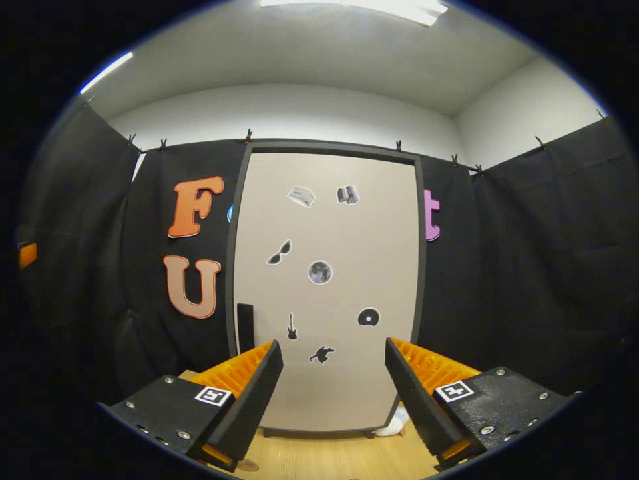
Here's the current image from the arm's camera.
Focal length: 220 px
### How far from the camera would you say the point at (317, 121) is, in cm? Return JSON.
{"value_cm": 169.5}

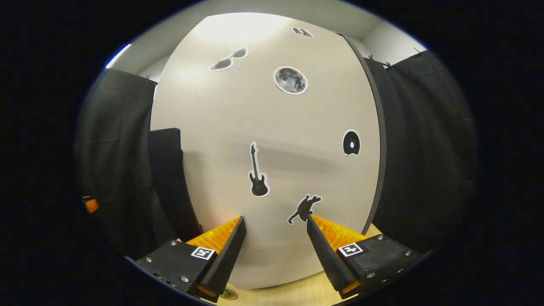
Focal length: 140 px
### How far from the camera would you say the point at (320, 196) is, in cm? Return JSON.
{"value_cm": 17.7}

